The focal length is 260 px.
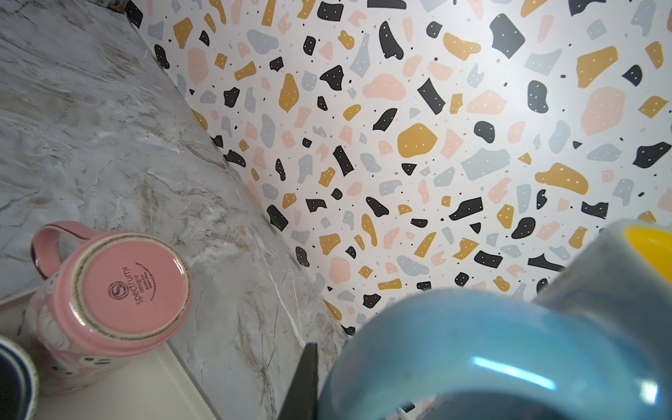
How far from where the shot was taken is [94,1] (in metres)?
0.49

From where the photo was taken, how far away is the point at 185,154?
1.474ft

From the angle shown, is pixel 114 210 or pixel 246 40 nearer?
pixel 114 210

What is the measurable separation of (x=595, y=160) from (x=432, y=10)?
33.7 cm

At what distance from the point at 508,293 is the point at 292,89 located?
54.9cm

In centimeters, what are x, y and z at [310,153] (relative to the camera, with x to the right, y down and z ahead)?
(-5.3, -10.7, 51.8)

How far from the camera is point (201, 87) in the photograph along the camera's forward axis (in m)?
0.53

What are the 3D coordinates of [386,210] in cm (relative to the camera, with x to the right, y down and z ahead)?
(9.9, 0.1, 51.1)

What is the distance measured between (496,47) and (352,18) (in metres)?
0.23

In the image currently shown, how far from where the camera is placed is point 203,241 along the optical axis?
0.39 m

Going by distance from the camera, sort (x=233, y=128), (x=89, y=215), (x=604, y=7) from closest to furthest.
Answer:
(x=89, y=215) → (x=604, y=7) → (x=233, y=128)

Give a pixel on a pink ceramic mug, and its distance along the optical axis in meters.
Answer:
[128,288], 0.181 meters

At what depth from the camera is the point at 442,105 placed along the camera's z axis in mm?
438

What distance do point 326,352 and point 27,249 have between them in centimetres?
43.4

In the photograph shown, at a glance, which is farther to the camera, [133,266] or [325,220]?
[325,220]

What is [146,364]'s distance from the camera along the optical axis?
25.9cm

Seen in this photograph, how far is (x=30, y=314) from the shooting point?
16.6cm

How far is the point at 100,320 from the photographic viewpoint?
158 mm
